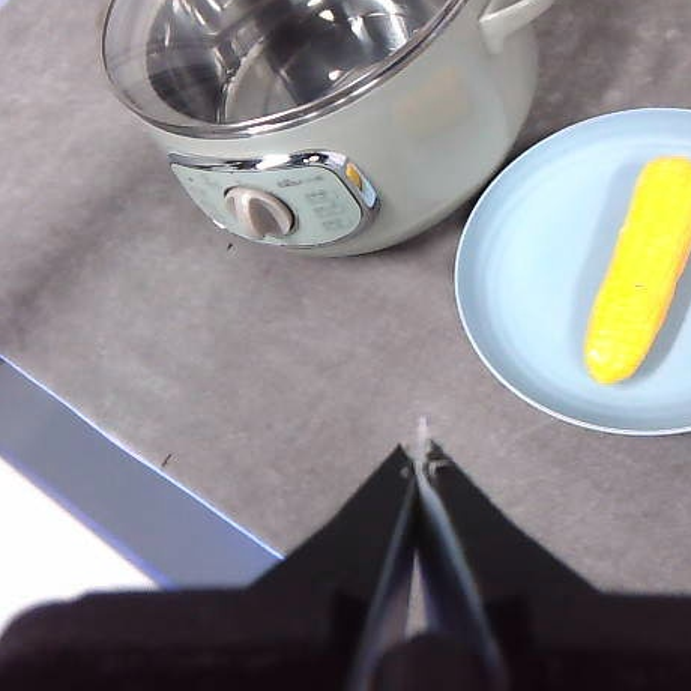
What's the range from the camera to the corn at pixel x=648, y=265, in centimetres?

Depth: 34.5 cm.

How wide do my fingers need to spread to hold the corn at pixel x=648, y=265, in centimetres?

I'd put it at 3.5 cm.

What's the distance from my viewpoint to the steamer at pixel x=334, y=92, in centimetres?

Approximately 32.3 cm.

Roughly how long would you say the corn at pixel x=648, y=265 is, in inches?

I'd say 5.1 in.

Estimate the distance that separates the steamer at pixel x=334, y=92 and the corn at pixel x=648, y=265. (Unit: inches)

I get 7.0 in.

